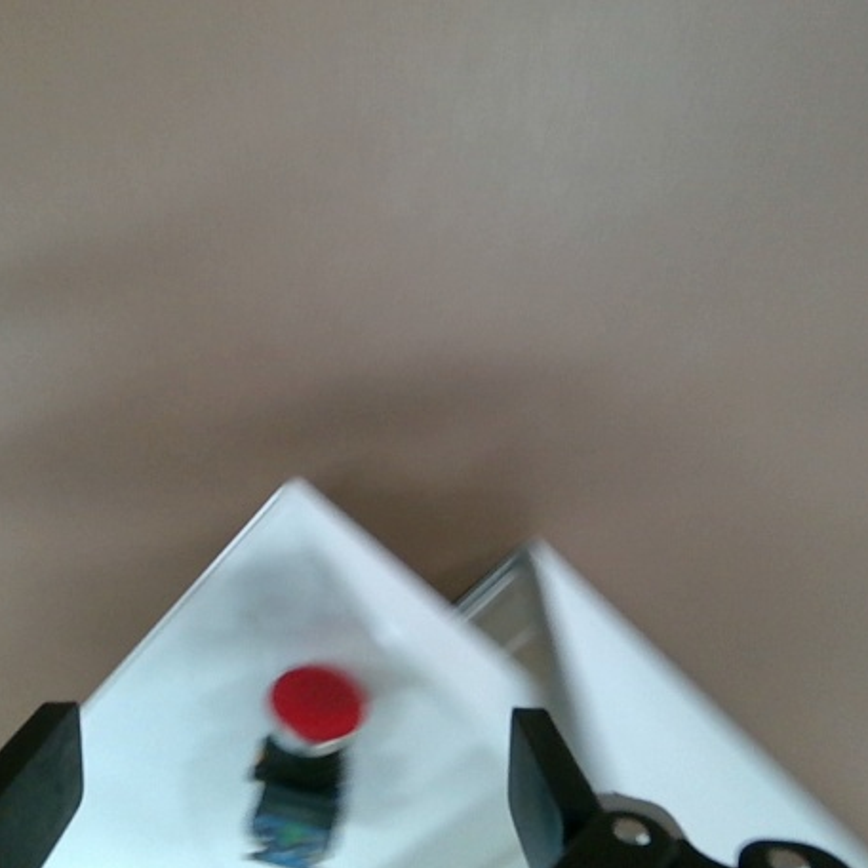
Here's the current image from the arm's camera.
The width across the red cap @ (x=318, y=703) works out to four centimetres.
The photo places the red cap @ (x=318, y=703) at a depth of twenty-nine centimetres.
